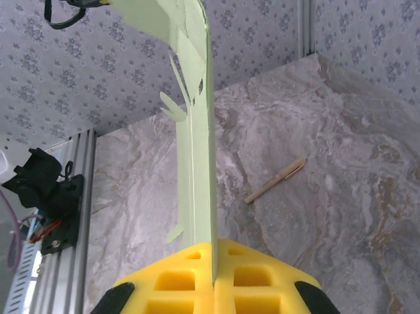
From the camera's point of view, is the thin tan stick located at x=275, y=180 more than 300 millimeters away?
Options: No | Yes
Yes
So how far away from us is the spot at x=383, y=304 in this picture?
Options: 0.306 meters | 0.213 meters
0.306 meters
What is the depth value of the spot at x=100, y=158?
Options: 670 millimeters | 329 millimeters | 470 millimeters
670 millimeters
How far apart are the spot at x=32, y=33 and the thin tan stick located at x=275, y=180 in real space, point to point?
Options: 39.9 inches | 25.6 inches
25.6 inches
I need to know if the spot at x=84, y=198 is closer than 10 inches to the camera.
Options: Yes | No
No
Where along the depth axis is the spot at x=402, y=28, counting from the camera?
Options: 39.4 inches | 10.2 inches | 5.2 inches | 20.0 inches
20.0 inches
